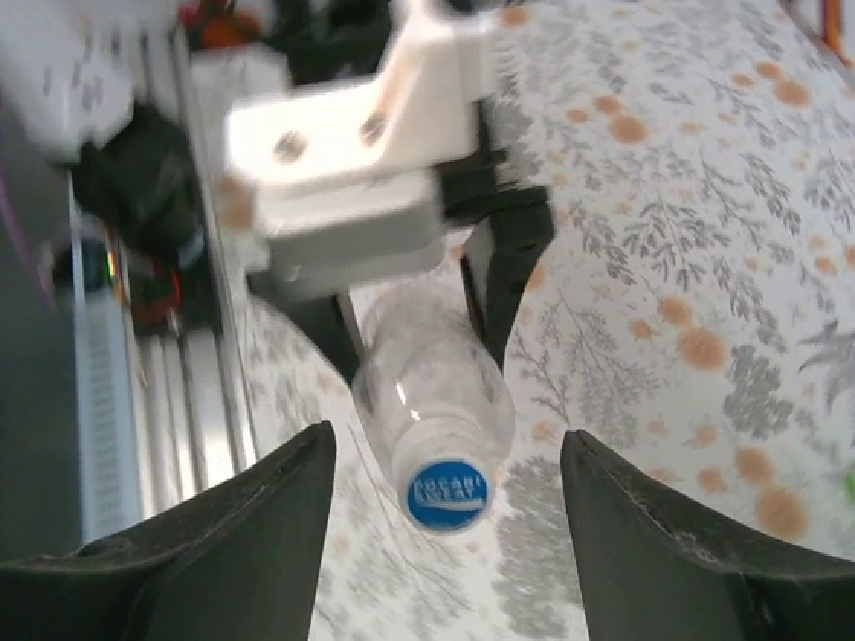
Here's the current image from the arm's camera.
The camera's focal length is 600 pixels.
**Question:** What does the white cap near (443, 472) measure across? Use a full sentence.
**Answer:** A gripper closing on the white cap near (443, 472) needs an opening of about 2.9 cm.

**Question:** Find the distance between the white cap near (443, 472) and the camera. Use a full sentence.
**Answer:** The estimated depth of the white cap near (443, 472) from the camera is 17.5 cm.

